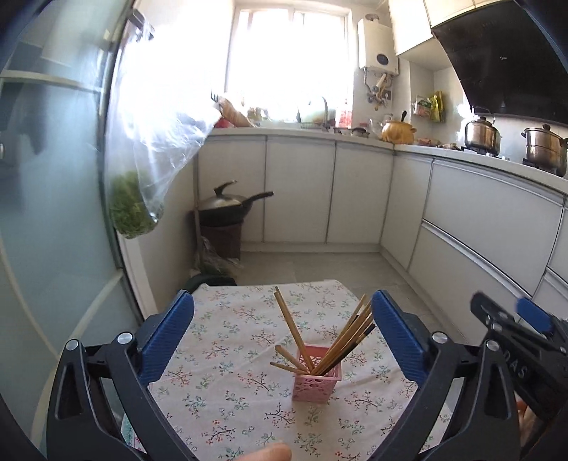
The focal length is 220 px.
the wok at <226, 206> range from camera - 95.6 centimetres
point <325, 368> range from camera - 31.5 centimetres
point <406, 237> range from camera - 112.1 centimetres
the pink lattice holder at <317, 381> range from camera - 29.0 centimetres
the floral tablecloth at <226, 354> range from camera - 41.5 centimetres
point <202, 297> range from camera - 59.3 centimetres
